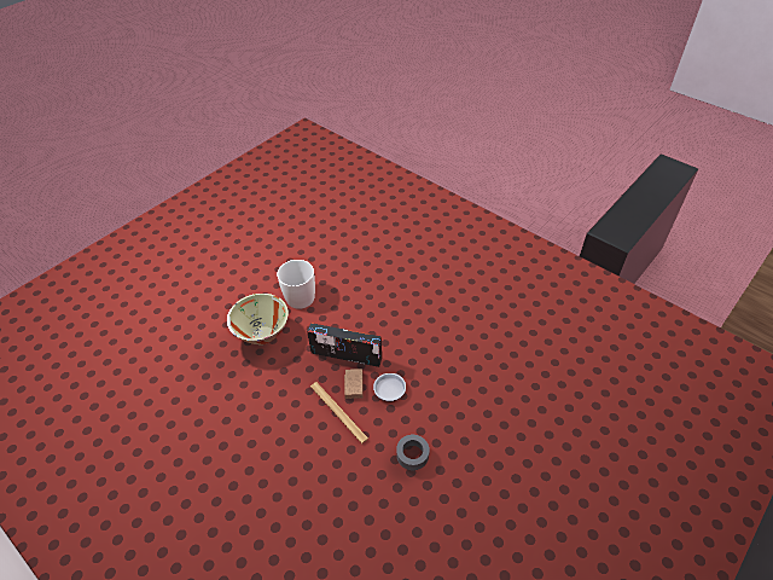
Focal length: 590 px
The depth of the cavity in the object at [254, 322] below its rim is 2.2 in.
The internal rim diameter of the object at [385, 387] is 2.0 in.
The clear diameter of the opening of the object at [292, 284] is 2.5 in.
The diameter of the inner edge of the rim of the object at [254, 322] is 4.0 in.
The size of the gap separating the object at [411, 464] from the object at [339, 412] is 2.0 in.
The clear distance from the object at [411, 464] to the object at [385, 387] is 2.8 in.
